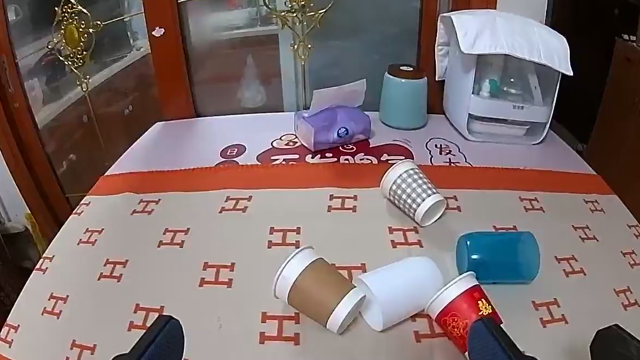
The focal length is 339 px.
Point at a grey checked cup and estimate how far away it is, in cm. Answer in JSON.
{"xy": [412, 191], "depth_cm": 46.9}
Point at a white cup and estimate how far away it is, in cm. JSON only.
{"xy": [400, 290], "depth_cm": 34.1}
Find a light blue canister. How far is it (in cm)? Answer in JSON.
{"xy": [402, 97], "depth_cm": 68.6}
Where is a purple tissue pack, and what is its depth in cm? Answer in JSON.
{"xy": [334, 127], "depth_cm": 65.2}
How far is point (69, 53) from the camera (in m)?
0.71
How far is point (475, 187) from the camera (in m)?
0.57
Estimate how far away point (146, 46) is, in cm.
76.0
